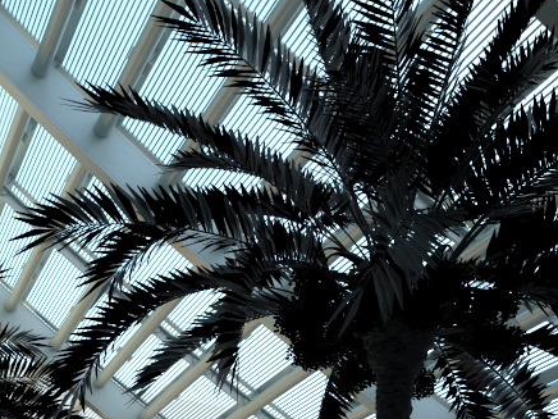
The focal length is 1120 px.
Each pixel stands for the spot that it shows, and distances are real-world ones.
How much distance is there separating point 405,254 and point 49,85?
28.5ft

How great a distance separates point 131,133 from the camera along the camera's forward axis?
14082 millimetres

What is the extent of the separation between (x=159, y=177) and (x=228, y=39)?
6.92 meters

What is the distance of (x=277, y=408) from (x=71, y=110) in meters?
5.55

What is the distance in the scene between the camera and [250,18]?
1164 centimetres

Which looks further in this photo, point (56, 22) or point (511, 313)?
point (56, 22)

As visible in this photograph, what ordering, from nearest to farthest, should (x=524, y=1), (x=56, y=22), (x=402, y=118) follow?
(x=402, y=118), (x=524, y=1), (x=56, y=22)

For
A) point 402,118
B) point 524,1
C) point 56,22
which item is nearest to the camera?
point 402,118

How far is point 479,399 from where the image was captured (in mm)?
9378

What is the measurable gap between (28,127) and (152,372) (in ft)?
22.7

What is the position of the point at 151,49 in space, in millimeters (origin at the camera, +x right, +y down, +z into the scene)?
(-1307, -1569, 12276)

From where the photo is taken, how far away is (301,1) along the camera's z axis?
10.6 m

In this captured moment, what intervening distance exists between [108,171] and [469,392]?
5925 mm

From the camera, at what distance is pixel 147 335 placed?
16.6 metres

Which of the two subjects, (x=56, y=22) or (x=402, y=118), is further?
(x=56, y=22)

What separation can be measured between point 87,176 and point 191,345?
6.70 metres

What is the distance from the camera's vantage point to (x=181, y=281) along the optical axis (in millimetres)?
8049

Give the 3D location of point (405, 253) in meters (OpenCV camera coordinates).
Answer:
(0.66, 0.22, 5.96)

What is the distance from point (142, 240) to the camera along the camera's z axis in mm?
8376

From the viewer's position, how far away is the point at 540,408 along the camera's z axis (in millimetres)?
9460

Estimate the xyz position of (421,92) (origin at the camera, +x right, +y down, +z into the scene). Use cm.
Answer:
(91, -71, 760)

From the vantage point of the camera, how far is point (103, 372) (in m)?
18.4
